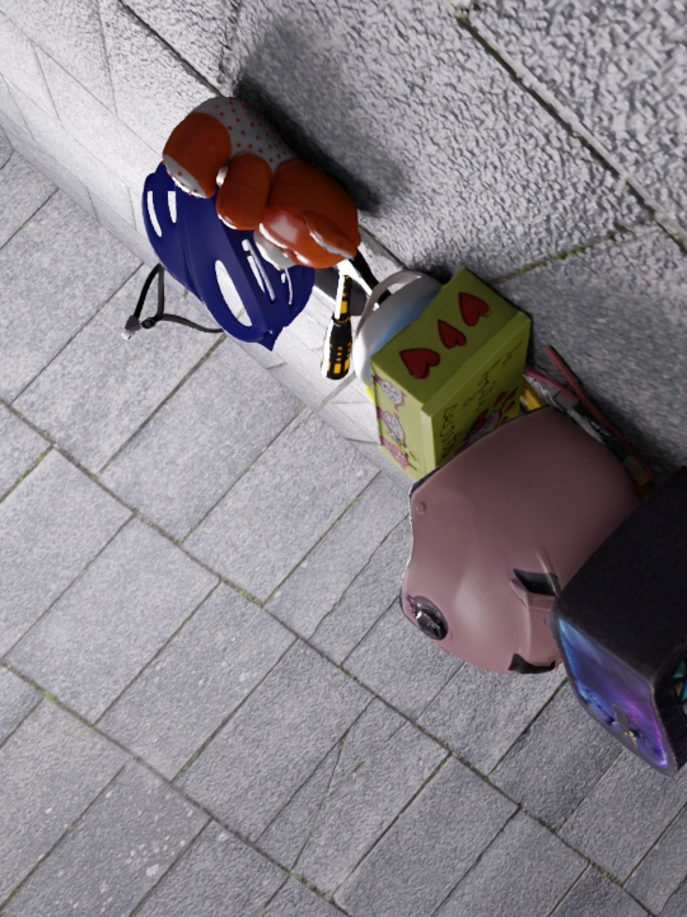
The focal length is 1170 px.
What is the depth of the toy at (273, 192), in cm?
98.2
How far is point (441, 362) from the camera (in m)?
0.972
